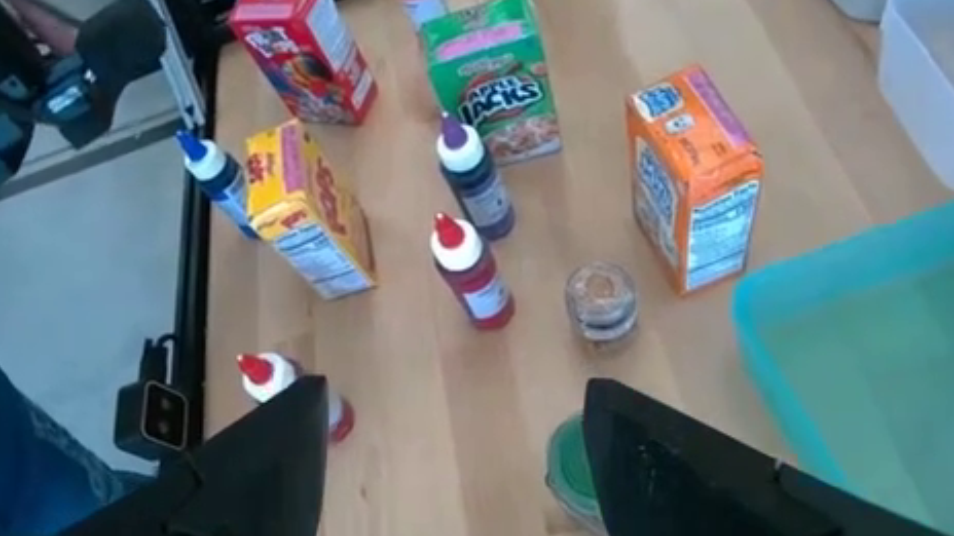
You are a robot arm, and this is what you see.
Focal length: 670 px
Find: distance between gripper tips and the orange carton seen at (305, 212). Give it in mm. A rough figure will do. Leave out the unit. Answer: 319
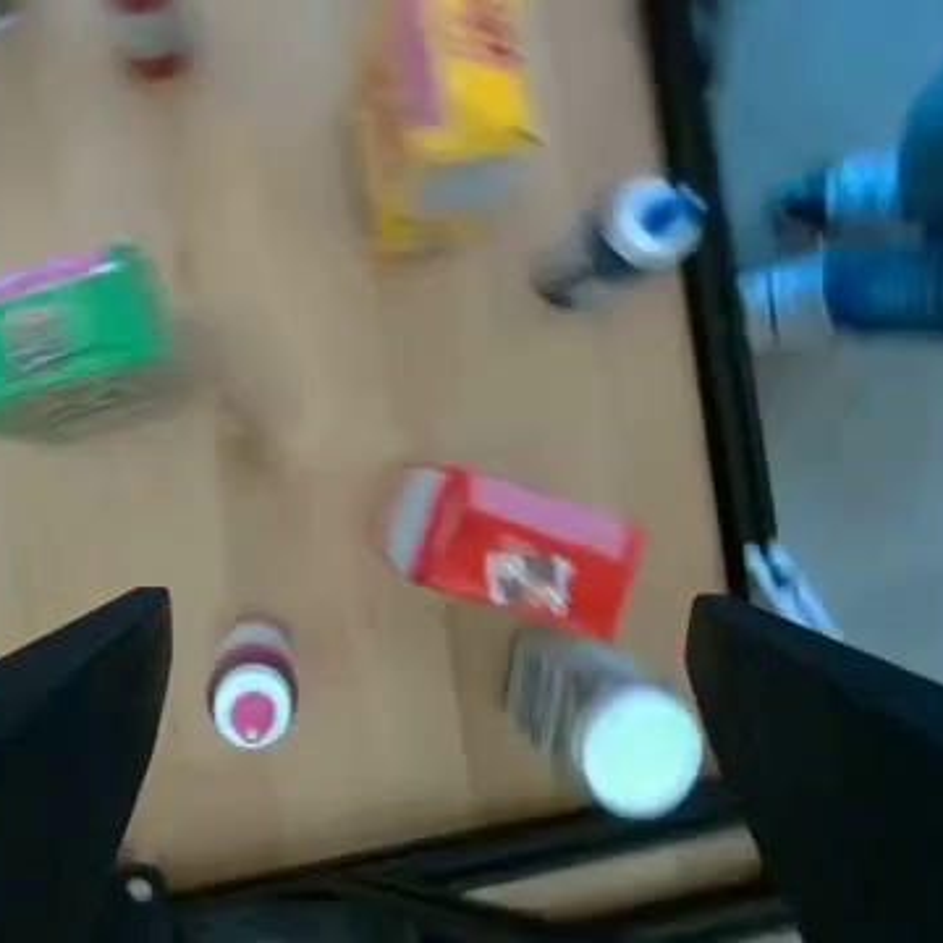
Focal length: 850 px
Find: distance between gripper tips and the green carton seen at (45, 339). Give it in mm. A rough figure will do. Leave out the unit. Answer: 192
